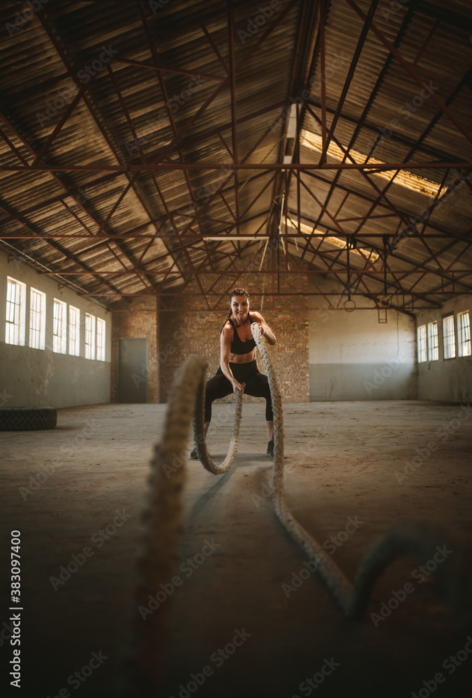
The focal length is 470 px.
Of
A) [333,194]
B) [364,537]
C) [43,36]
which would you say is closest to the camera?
[364,537]

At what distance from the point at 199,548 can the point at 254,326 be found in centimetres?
205

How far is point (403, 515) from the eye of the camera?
102 inches

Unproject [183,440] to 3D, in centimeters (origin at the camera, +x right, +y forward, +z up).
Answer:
(-14, 123, -24)

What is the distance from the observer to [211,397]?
14.4 ft

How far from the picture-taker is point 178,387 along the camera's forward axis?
1.45 metres

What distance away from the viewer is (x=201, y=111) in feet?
22.9

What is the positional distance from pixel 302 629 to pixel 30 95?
790 centimetres

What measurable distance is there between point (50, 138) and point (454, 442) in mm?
6727

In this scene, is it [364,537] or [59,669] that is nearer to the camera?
[59,669]

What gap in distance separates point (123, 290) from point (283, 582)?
57.3 ft

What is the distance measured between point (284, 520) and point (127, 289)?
17016 millimetres

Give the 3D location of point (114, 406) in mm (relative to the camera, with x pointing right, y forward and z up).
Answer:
(-4241, 16266, -2005)

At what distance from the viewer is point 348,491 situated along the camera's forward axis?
127 inches

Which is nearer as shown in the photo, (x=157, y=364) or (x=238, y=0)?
(x=238, y=0)

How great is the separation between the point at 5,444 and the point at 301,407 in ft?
35.4

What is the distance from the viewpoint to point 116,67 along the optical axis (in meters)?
7.01

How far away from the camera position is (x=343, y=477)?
371 centimetres

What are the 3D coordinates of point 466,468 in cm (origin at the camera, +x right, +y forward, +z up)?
(202, 409, -104)

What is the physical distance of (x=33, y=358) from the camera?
12555 mm

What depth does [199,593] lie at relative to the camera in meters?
1.68

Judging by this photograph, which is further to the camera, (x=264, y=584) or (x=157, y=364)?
(x=157, y=364)

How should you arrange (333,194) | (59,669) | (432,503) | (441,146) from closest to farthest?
(59,669) < (432,503) < (441,146) < (333,194)
